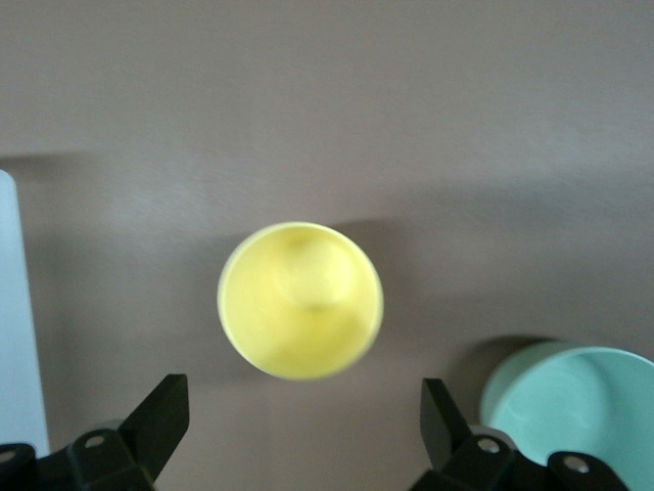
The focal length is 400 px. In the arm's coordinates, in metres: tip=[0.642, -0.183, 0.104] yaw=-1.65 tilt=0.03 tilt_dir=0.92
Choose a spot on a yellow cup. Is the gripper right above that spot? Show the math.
Yellow cup: at (300, 297)
Where the gripper would land: (310, 376)
Gap right in the image ≈ -0.012 m
Gap up in the image ≈ 0.024 m
Image right, in the arm's axes = (cos(yaw), sin(yaw)) = (cos(-1.65), sin(-1.65)) = (-0.079, -0.997)
Image up, in the arm's axes = (-sin(yaw), cos(yaw)) = (0.997, -0.079)
Move = gap right × image right + gap up × image up = -0.012 × (-0.079, -0.997) + 0.024 × (0.997, -0.079) = (0.025, 0.010) m
New position = tip + move = (0.642, -0.183) + (0.025, 0.010) = (0.667, -0.173) m
Distance to move = √(0.025² + 0.010²) = 0.027 m
Lined up (within 0.02 m)? 0.027 ≥ 0.02, so no
